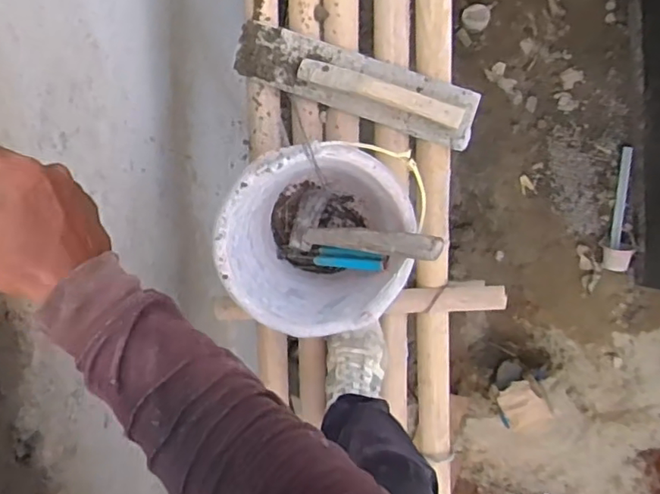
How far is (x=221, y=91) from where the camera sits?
1.576m

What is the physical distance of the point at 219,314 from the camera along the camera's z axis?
105.4 cm

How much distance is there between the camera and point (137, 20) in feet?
3.204

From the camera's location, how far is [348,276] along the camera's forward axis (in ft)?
3.217

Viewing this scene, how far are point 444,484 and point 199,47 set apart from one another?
1186 millimetres

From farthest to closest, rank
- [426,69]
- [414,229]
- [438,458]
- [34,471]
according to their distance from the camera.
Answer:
[438,458]
[426,69]
[414,229]
[34,471]

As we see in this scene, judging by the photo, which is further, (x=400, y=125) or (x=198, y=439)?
(x=400, y=125)

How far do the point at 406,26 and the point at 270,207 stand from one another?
1.234ft

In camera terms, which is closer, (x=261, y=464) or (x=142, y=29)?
(x=261, y=464)

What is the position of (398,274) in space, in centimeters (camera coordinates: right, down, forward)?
(9.8, 4.0, 82.1)

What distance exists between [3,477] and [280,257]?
548 millimetres

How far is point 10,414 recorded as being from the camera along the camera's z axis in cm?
56.1

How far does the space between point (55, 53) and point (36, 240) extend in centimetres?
39.7

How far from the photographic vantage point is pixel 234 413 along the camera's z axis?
1.197 feet

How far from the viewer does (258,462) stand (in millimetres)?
348

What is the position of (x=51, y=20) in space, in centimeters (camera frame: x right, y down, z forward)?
(-32.3, -26.3, 66.0)

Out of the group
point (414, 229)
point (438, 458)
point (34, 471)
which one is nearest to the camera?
point (34, 471)

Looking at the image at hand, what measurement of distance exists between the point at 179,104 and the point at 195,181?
219mm

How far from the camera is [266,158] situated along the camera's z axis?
801mm

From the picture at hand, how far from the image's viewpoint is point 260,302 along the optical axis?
879mm

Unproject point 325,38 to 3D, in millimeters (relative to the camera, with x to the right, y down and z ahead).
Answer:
(-7, -351, 961)

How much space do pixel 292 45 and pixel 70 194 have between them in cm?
62.7

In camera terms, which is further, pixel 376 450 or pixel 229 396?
pixel 376 450
